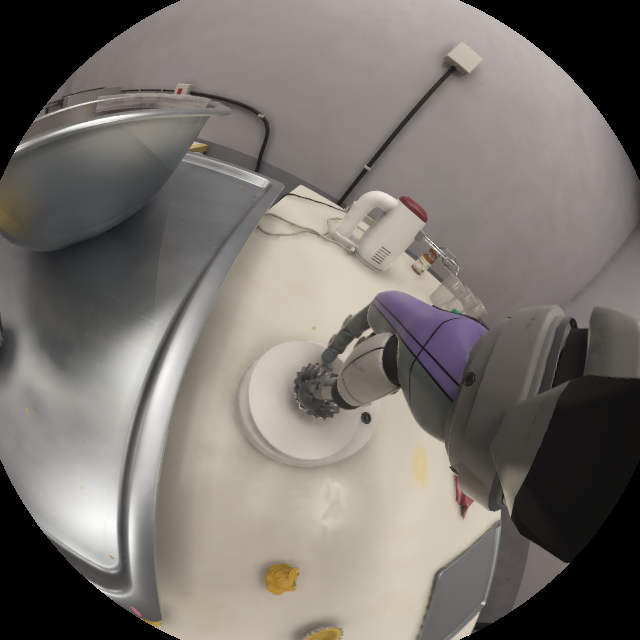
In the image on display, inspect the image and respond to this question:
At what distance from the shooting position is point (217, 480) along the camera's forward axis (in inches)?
4.94

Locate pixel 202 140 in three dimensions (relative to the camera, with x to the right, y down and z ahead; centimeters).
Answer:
(-51.2, -78.2, 57.4)

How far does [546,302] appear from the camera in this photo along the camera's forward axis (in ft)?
2.664

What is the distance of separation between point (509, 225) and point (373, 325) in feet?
3.525

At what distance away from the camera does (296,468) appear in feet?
0.542

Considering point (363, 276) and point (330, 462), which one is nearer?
point (330, 462)

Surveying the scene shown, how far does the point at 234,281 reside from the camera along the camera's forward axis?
0.819 feet

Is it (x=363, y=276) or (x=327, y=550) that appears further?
(x=363, y=276)

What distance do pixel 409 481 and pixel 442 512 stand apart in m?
0.117

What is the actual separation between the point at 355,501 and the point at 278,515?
0.087 metres

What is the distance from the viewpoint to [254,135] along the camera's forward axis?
22.60 inches

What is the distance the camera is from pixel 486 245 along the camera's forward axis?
0.731m

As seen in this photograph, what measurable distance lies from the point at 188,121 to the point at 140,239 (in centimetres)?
12.5

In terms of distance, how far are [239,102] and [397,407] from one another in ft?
3.476

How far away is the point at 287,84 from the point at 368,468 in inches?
41.65

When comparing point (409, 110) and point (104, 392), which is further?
point (409, 110)

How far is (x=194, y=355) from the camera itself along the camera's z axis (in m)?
0.177

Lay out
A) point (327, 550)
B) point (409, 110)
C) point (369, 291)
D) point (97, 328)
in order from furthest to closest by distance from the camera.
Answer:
point (409, 110), point (369, 291), point (327, 550), point (97, 328)

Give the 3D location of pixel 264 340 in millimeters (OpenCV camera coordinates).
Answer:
(-62, 23, 228)

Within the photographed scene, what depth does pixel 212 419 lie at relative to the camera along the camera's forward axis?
15.5 centimetres

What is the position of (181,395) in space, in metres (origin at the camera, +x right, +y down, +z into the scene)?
(-0.123, 0.067, 0.151)

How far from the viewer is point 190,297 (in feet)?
0.449

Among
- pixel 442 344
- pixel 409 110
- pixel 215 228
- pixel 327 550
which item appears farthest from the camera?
pixel 409 110
